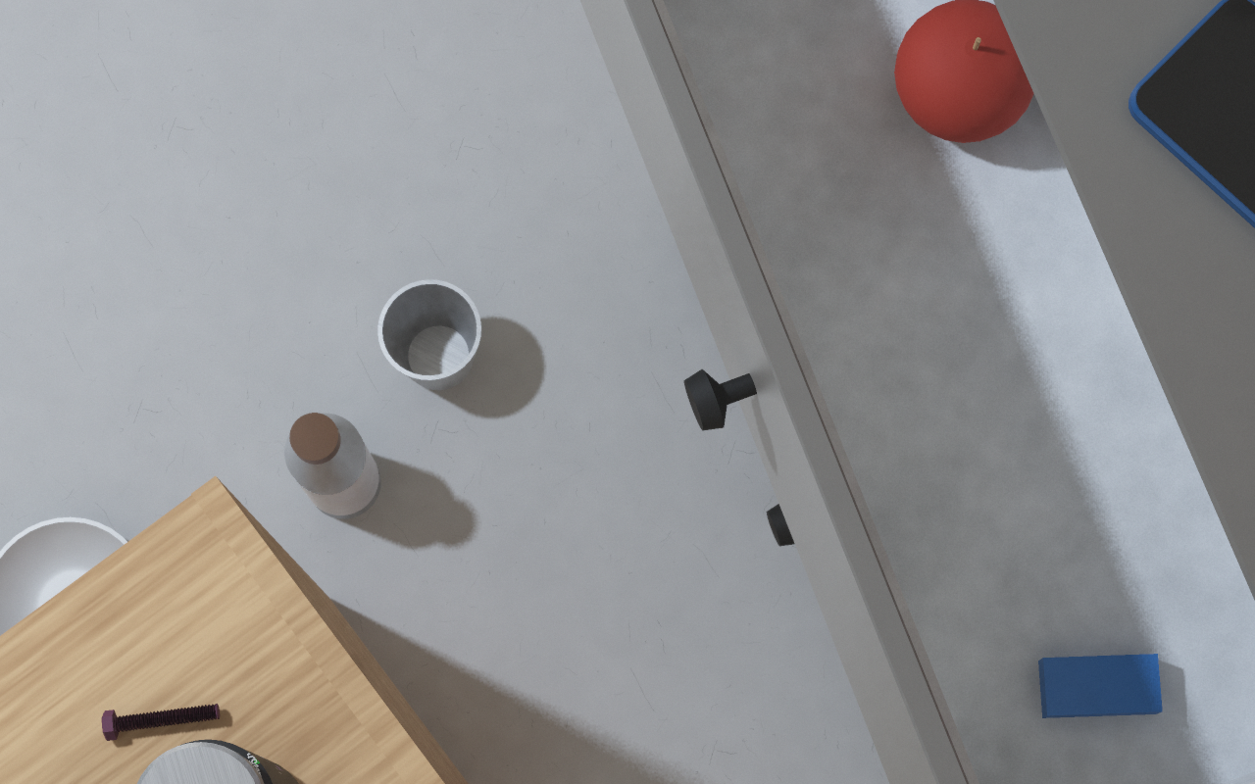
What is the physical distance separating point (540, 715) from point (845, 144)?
56.9cm

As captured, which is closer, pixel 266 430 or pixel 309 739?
pixel 309 739

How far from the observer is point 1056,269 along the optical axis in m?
1.149

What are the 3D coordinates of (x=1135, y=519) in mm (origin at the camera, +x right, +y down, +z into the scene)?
(237, 60, 1122)

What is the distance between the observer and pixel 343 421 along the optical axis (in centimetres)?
151.6

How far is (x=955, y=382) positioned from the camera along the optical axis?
1137 mm

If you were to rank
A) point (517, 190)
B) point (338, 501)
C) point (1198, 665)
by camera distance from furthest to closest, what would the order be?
point (517, 190)
point (338, 501)
point (1198, 665)

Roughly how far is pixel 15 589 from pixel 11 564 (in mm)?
17

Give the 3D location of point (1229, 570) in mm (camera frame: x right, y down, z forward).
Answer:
(280, 83, 1117)

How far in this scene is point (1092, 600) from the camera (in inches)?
43.86

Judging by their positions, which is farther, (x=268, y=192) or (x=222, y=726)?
(x=268, y=192)

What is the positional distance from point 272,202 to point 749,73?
587 millimetres

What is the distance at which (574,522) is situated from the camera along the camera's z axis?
1621 mm

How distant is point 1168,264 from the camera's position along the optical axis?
3.235ft

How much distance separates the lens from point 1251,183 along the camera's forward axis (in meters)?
0.985

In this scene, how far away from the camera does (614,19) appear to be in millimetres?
1077

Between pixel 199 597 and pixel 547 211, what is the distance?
1.885 feet
